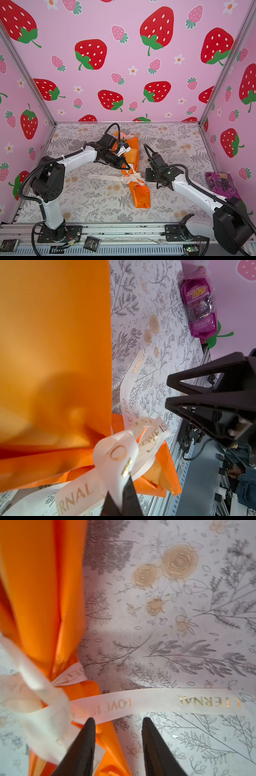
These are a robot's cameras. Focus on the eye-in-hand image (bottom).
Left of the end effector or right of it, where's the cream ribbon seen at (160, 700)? right
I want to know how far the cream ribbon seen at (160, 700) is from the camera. approximately 6.7 in
